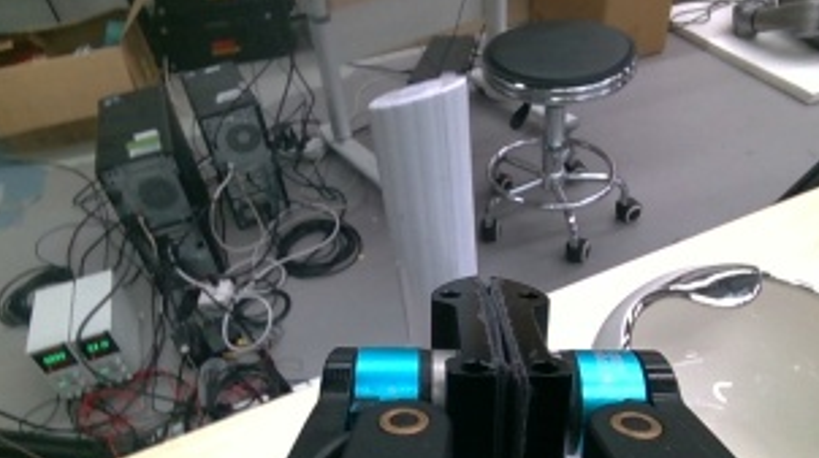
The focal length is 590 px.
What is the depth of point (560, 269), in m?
1.455
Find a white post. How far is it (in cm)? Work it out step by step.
Pixel: (435, 207)
Opposite edges: (389, 217), (473, 206)
Span in pixels = sqrt((473 - 389)^2 + (217 - 206)^2) = 85 px
True span: about 1.9 cm
Distance from the camera = focal length * true span / span in pixels = 590 * 1.9 / 85 = 13.2 cm
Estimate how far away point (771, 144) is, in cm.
176.7
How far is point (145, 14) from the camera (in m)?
2.253
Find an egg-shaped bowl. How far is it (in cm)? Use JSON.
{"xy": [774, 383], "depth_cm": 30.3}
